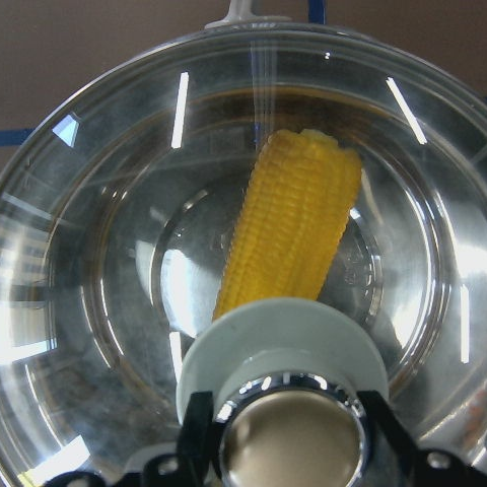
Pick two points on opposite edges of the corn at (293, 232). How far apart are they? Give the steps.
Actual size ≈ 4.8 cm
Opposite edges: (239, 216), (337, 245)
Size in pixels = √((337 − 239)² + (245 − 216)²) = 102 px
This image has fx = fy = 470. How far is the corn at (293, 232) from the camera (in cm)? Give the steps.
Depth = focal length × actual size / size in pixels = 470 × 4.8 / 102 = 22.1 cm
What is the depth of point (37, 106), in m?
0.292
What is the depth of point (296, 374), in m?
0.128
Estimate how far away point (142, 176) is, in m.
0.222
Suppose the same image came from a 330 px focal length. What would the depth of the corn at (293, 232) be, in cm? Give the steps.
Depth = focal length × actual size / size in pixels = 330 × 4.8 / 102 = 15.5 cm
